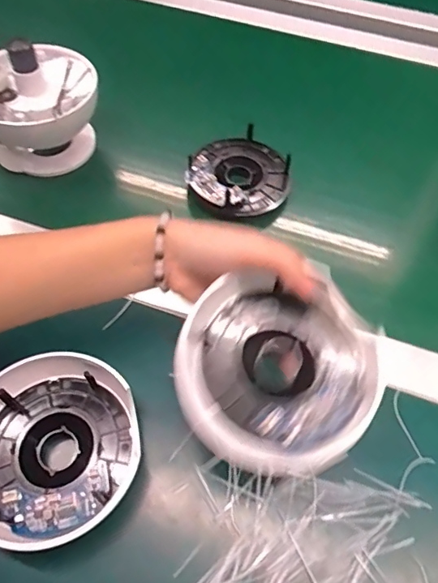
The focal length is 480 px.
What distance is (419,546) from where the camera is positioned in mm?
319

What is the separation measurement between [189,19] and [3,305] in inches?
20.52

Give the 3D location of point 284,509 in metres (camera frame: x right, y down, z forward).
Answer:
(0.044, 0.145, 0.326)

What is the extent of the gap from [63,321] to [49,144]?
18.6 cm

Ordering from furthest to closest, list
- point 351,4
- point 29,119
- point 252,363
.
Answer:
point 351,4, point 29,119, point 252,363

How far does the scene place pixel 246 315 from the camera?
314 mm

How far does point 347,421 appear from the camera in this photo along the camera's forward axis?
0.282 m

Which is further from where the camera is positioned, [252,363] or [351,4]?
[351,4]

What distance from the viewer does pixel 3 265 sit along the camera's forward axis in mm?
300

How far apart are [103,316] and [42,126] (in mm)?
177

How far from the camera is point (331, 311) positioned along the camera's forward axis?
30.3 cm

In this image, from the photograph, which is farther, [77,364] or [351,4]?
[351,4]

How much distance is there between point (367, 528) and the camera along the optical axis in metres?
0.321

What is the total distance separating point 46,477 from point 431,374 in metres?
0.291

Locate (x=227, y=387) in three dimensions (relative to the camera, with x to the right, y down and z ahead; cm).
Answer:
(0.5, 6.0, 30.0)

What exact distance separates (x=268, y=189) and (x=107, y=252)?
211mm

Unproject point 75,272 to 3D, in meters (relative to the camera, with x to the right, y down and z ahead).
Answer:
(-0.092, -0.013, 0.310)

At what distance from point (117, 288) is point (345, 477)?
20.4 centimetres

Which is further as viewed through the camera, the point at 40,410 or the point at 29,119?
the point at 29,119

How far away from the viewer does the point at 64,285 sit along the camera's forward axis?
31.3cm

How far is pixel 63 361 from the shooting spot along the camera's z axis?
337mm

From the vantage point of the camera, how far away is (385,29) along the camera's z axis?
2.281 feet

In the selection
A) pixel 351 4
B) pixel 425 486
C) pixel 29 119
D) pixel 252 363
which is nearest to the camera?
pixel 252 363
